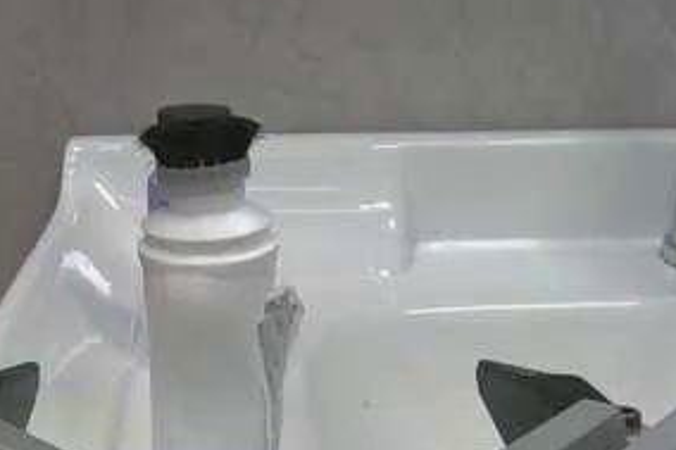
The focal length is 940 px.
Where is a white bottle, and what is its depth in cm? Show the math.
Position in the image: (210, 241)
Edges: (144, 283), (275, 281)
Size in the image = √((275 - 144)² + (283 - 281)²) = 131 px
True size ≈ 3.6 cm
Depth = focal length · true size / size in the image = 940 · 3.6 / 131 = 25.8 cm
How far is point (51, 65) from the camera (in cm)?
60.4
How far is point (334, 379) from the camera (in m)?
0.47
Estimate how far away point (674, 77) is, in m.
0.61
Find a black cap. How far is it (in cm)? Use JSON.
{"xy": [189, 134], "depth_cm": 24.9}
